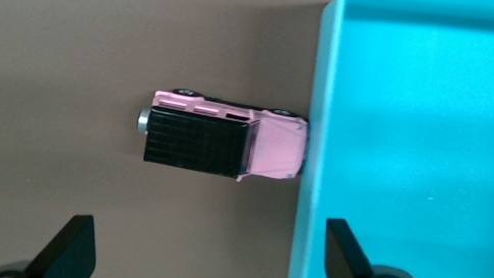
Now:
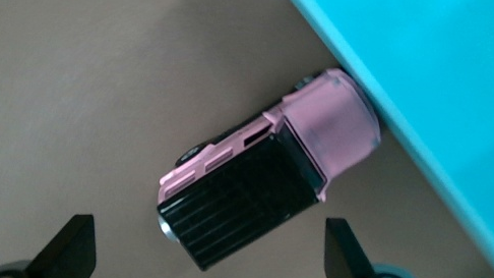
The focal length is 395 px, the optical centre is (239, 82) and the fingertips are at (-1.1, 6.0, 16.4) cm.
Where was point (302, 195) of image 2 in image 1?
[232, 168]
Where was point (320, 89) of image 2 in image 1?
[288, 123]
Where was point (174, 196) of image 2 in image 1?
[166, 108]
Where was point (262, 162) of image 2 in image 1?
[229, 133]
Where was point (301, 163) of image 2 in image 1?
[244, 151]
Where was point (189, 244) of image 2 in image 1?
[150, 140]
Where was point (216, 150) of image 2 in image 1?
[205, 104]
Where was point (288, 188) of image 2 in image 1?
[228, 158]
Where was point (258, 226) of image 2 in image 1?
[195, 163]
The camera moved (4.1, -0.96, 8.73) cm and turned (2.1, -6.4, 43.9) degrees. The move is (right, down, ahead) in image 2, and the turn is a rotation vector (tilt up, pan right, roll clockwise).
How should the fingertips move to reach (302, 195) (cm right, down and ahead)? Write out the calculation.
Same point in image 1: (232, 168)
Lens distortion: small
With the camera's turn undone = (232, 168) rotated by (-2.1, 6.4, -43.9) degrees = (341, 147)
Shift in y = 147 - 195 = -48 px
Pixels from centre = 147 - 82 = 65 px
Depth = (focal length * move down - pixels from centre * move ahead) / shift = (395 * (-0.96) - 65 * 8.73) / (-48) = (-379.2 - 567.45) / (-48) = -946.65 / (-48) = 19.7 cm
Right of the camera = (x - centre x) * depth / focal length = (302 - 239) * 19.7 / 395 = 3.1 cm
Down from the camera = (y - centre y) * depth / focal length = (195 - 82) * 19.7 / 395 = 5.6 cm
Offset = (right, down, depth) - fingertips = (3.1, 5.6, 19.7) - (-1.1, 6.0, 16.4) = (4.2, -0.4, 3.3) cm
Between the fingers? no
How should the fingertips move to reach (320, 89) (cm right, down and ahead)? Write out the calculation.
Same point in image 1: (288, 123)
Lens distortion: small
With the camera's turn undone = (288, 123) rotated by (-2.1, 6.4, -43.9) degrees = (350, 74)
Shift in x = 350 - 320 = 30 px
Pixels from centre = 350 - 239 = 111 px
Depth = (focal length * move right - pixels from centre * move ahead) / shift = (395 * 4.1 - 111 * 8.73) / 30 = (1619.5 - 969.03) / 30 = 650.47 / 30 = 21.7 cm
Right of the camera = (x - centre x) * depth / focal length = (320 - 239) * 21.7 / 395 = 4.4 cm
Down from the camera = (y - centre y) * depth / focal length = (89 - 82) * 21.7 / 395 = 0.4 cm
Offset = (right, down, depth) - fingertips = (4.4, 0.4, 21.7) - (-1.1, 6.0, 16.4) = (5.5, -5.6, 5.3) cm
Between the fingers? no
